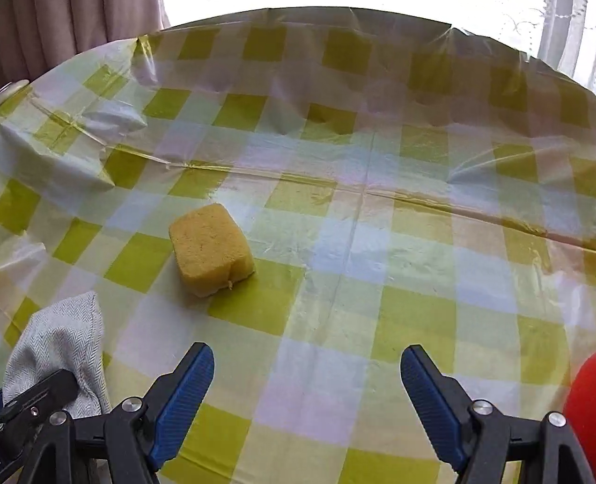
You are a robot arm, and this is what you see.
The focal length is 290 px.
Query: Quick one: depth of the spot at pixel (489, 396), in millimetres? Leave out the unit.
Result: 133
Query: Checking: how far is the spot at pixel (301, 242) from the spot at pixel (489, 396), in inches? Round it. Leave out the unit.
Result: 7
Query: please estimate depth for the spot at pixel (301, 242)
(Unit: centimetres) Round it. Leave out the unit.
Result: 22
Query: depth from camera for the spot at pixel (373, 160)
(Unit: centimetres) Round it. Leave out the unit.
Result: 29
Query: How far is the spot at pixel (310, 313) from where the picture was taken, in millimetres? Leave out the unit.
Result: 183
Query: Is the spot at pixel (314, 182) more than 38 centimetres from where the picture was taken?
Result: No
